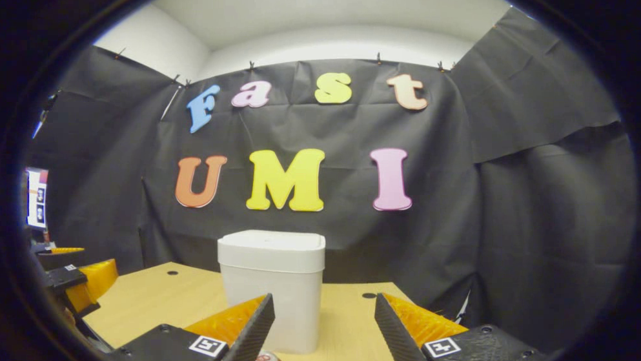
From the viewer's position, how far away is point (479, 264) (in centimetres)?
64.7

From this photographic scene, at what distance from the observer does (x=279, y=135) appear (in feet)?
3.129

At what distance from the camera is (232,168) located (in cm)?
94.4

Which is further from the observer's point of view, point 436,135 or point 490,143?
point 436,135

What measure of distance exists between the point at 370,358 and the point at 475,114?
1.150 metres

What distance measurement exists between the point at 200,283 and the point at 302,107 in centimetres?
103.1

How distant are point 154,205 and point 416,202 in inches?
53.58

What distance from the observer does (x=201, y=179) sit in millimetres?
939

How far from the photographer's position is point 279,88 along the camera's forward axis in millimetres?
1041

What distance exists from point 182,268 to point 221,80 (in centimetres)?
129.2

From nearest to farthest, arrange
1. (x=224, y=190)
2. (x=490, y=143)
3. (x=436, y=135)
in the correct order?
1. (x=490, y=143)
2. (x=436, y=135)
3. (x=224, y=190)

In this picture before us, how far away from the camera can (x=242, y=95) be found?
105.2 centimetres

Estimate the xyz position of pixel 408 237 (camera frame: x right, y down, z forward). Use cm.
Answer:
(37.6, 26.7, 78.7)

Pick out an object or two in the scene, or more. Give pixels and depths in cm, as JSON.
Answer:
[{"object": "bin", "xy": [272, 287], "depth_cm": 30.4}]

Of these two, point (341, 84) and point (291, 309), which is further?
point (341, 84)

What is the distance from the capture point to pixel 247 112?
39.78 inches

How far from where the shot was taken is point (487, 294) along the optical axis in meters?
0.533

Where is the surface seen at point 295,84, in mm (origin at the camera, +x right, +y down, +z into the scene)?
(-142, -608, 1032)
